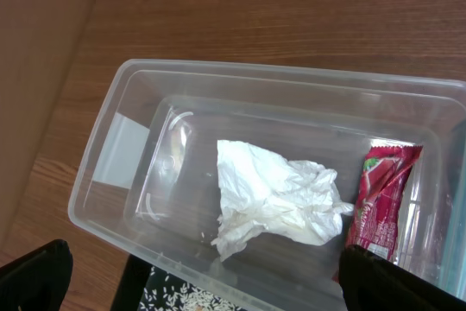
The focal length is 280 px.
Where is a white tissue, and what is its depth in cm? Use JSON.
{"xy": [280, 199], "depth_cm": 27.1}
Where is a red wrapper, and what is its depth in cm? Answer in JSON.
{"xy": [389, 162], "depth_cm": 25.3}
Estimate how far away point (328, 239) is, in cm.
25.6
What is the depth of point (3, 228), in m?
0.48
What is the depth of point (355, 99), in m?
0.23
